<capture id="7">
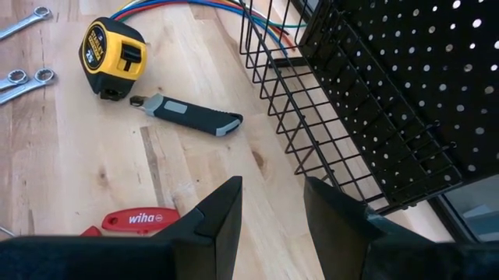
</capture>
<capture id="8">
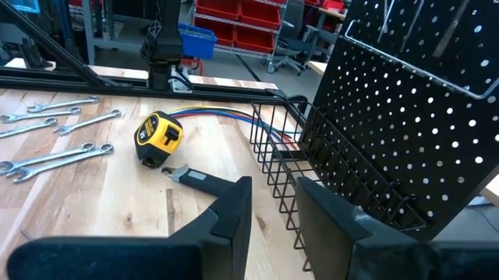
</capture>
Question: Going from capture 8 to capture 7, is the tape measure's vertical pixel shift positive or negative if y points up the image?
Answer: positive

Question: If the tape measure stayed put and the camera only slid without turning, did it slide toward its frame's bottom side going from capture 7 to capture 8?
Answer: no

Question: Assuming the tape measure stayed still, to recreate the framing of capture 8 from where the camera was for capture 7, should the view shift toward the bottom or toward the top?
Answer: toward the top

